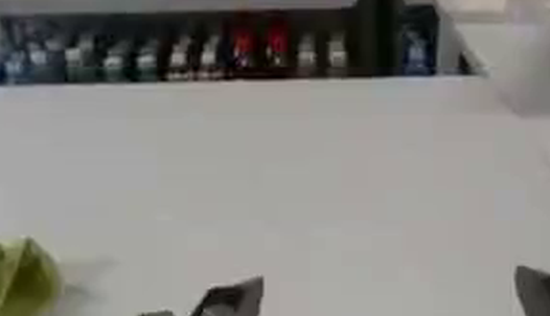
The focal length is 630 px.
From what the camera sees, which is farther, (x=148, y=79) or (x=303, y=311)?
(x=148, y=79)

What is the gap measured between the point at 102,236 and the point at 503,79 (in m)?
0.45

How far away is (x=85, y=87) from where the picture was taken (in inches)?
27.94

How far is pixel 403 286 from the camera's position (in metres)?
0.38

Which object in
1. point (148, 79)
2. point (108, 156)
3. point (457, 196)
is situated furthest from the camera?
point (148, 79)

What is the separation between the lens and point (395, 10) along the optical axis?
1.26m

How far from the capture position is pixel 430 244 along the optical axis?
418 millimetres

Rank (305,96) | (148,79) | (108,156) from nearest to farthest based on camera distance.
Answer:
(108,156) → (305,96) → (148,79)

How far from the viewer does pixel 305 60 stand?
1.42m

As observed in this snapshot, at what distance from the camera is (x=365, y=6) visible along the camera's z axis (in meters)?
1.30

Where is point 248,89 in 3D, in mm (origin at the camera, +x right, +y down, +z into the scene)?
(-26, -73, 678)

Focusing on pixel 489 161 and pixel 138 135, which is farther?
pixel 138 135

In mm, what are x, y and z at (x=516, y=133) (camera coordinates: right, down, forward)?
(223, -23, 552)

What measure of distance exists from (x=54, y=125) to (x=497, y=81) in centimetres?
45.5

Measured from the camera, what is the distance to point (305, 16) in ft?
5.03

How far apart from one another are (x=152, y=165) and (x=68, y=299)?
0.17 metres

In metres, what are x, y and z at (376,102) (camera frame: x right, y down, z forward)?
(0.105, -0.057, 0.632)

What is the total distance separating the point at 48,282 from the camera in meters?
0.40

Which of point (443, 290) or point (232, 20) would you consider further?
point (232, 20)

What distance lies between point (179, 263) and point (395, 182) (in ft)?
0.58

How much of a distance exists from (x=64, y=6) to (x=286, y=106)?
2.915ft

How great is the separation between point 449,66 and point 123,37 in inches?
31.70

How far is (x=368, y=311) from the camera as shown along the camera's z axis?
36.6 centimetres
